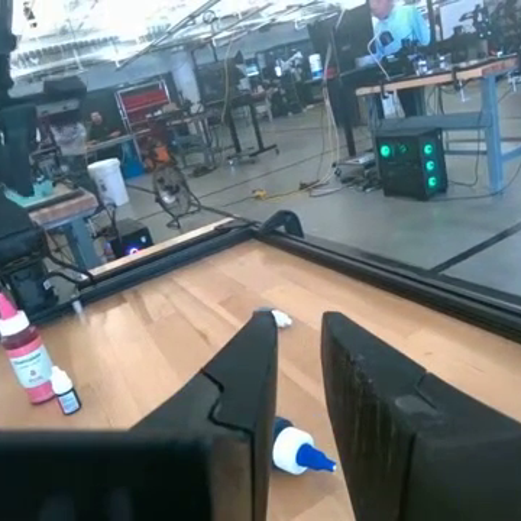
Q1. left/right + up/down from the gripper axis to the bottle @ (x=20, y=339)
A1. left by 24.7 cm, down by 18.1 cm

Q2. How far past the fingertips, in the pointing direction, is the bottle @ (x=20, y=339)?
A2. ~31.4 cm

